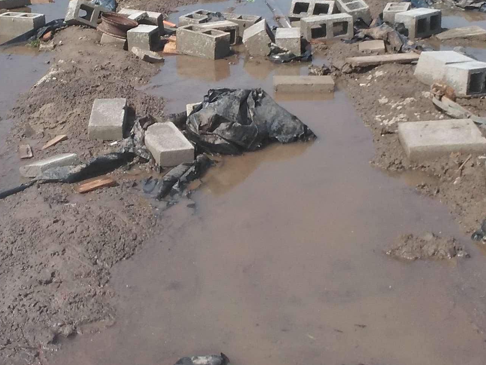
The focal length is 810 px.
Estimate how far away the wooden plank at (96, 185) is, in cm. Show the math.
Edge pixels: (76, 190), (116, 180)
Real size ≈ 34.6 cm
Size in the image = √((116 - 76)² + (190 - 180)²) = 41 px
Depth = focal length × real size / size in the image = 810 × 34.6 / 41 = 683.6 cm
